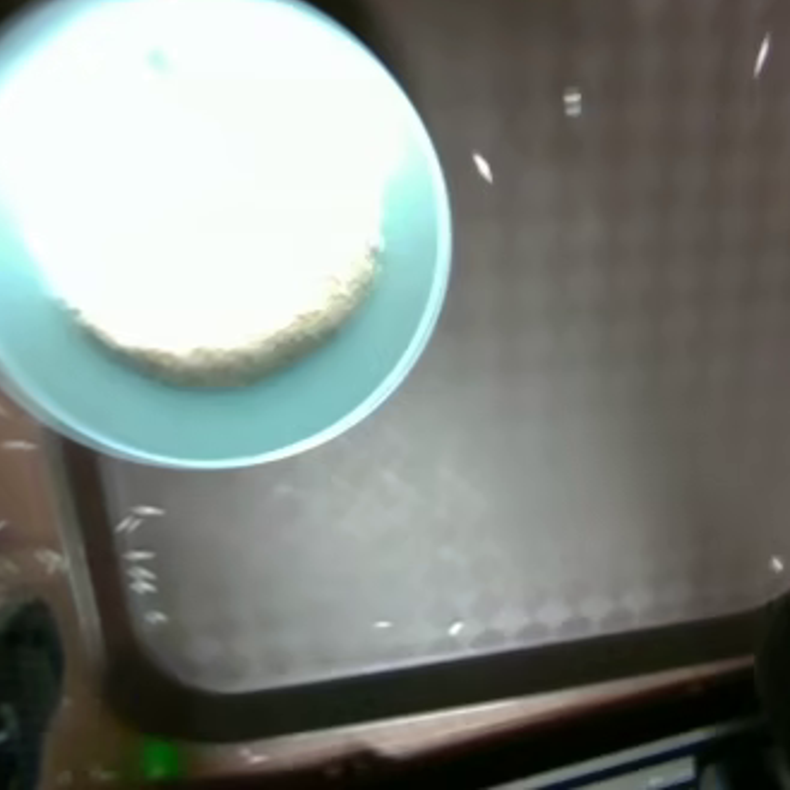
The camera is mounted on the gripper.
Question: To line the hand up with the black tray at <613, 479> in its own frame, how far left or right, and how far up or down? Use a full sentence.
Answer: Aligning the claw with the black tray at <613, 479> in gripper coordinates takes 74 mm right and 94 mm down.

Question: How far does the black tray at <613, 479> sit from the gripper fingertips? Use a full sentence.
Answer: The separation between the fingertips and the black tray at <613, 479> measures 206 mm.

